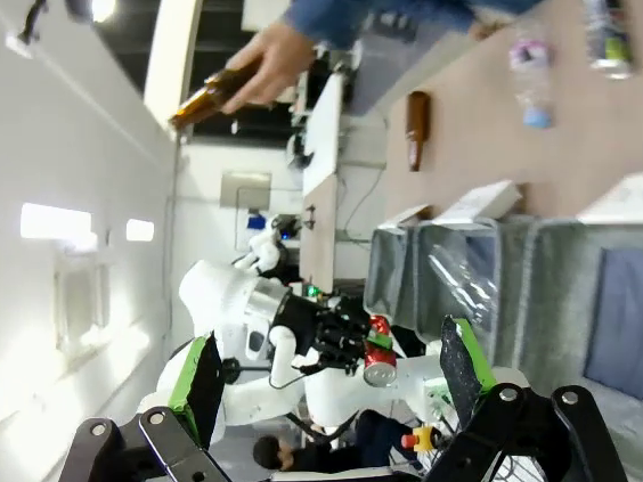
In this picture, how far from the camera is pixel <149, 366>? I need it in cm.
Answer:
423.1
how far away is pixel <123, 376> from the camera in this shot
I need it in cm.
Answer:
338.6
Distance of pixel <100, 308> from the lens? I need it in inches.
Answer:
118.7
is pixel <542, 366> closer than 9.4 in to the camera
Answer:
No
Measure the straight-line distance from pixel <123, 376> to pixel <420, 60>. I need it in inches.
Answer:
147.6
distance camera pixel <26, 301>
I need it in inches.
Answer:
76.2
